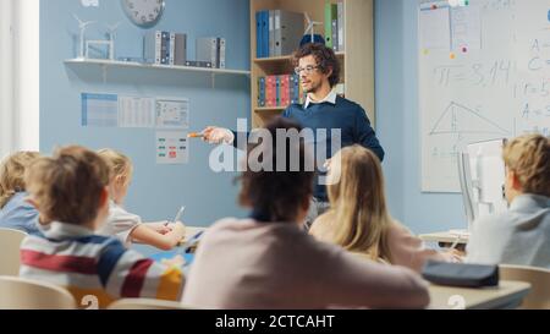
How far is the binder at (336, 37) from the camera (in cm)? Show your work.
Opposite edges: (335, 20), (336, 51)
Actual size ≈ 23.2 cm
Size in the image = √((336 − 335)² + (51 − 20)²) = 31 px
Focal length ≈ 850 px
Depth = focal length × actual size ÷ size in the image = 850 × 23.2 ÷ 31 = 636.1 cm
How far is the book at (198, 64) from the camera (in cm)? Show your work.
Opposite edges: (185, 63), (211, 64)
Actual size ≈ 20.0 cm
Size in the image = √((211 − 185)² + (64 − 63)²) = 26 px
Depth = focal length × actual size ÷ size in the image = 850 × 20.0 ÷ 26 = 653.8 cm
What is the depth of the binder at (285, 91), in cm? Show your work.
Opposite edges: (285, 74), (285, 107)
Actual size ≈ 25.4 cm
Size in the image = 107 − 74 = 33 px
Depth = focal length × actual size ÷ size in the image = 850 × 25.4 ÷ 33 = 654.2 cm
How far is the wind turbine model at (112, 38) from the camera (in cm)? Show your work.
Opposite edges: (115, 22), (110, 59)
Actual size ≈ 26.6 cm
Size in the image = √((115 − 110)² + (59 − 22)²) = 37 px
Depth = focal length × actual size ÷ size in the image = 850 × 26.6 ÷ 37 = 611.1 cm
